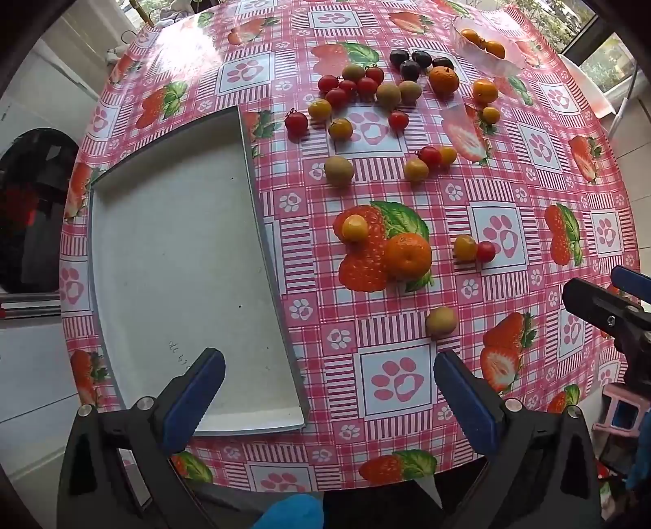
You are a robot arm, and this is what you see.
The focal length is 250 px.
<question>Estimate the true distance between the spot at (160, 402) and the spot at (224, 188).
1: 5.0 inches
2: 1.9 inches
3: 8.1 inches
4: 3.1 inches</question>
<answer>3</answer>
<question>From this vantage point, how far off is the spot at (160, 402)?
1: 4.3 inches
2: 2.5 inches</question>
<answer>2</answer>
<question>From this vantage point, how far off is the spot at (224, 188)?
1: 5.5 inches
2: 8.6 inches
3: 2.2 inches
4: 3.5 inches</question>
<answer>2</answer>
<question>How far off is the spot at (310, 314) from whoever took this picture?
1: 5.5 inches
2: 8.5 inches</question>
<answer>2</answer>
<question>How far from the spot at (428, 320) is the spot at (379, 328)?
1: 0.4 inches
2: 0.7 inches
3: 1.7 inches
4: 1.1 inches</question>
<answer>3</answer>
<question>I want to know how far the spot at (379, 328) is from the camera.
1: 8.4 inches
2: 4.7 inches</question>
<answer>1</answer>
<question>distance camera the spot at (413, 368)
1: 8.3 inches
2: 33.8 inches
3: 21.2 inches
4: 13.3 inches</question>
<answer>1</answer>
